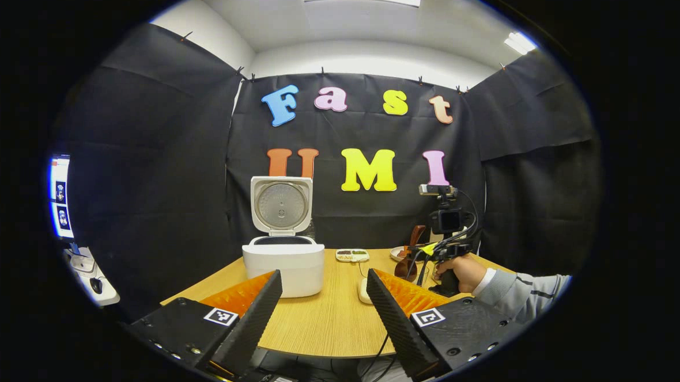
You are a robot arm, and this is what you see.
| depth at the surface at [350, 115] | 108.8 cm |
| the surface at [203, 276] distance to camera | 69.5 cm |
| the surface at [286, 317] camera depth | 32.5 cm |
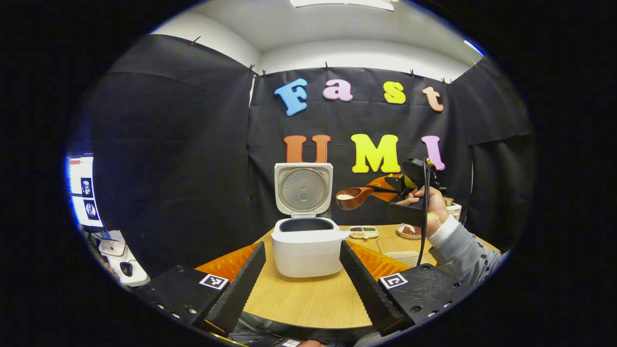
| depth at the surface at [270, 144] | 103.2 cm |
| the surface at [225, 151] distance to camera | 84.6 cm |
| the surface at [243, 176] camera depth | 97.9 cm |
